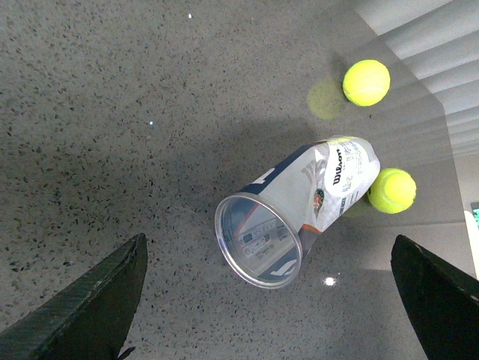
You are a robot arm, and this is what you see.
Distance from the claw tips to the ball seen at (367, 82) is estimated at forty-one centimetres.
